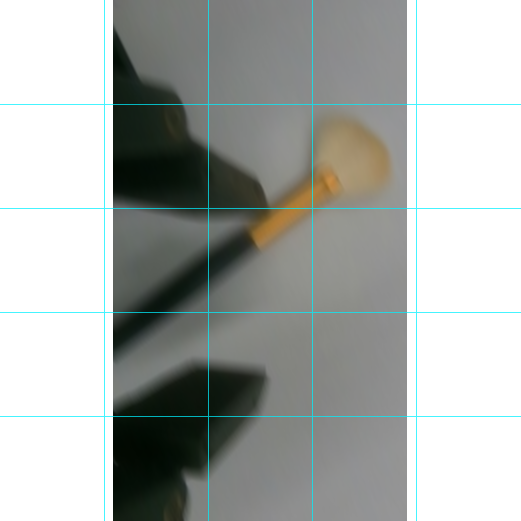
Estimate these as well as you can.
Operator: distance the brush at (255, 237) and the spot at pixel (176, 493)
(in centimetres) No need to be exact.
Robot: 8 cm
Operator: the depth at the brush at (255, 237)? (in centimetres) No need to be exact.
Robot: 12 cm
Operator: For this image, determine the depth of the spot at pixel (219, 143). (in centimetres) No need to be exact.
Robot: 12 cm
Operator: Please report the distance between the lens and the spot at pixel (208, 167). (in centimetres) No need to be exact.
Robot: 7 cm
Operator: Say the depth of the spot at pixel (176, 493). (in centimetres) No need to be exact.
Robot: 7 cm
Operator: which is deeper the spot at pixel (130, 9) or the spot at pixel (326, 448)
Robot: the spot at pixel (326, 448)
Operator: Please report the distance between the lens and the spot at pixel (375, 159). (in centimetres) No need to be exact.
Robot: 12 cm
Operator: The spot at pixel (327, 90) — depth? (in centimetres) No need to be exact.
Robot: 12 cm
